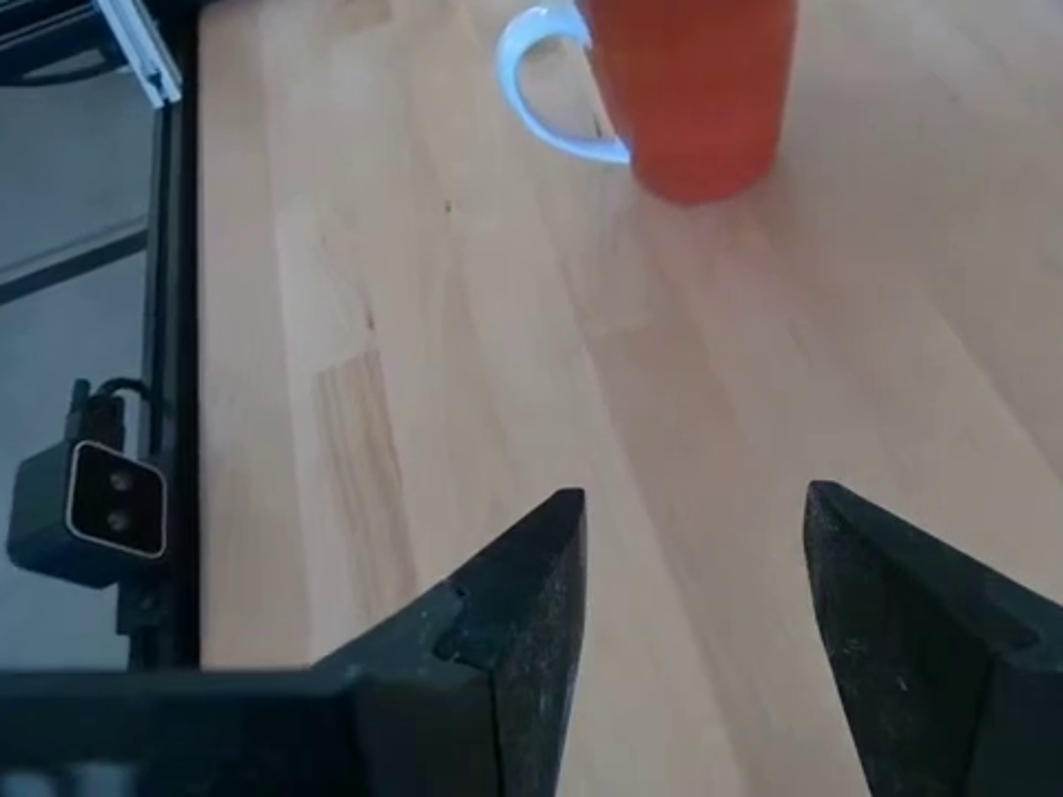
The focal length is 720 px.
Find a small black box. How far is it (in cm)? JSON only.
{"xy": [89, 494], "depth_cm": 27.6}
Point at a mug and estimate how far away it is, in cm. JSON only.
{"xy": [689, 56], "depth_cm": 27.5}
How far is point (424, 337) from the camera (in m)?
0.344
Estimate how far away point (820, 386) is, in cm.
29.2
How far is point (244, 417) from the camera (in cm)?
34.4
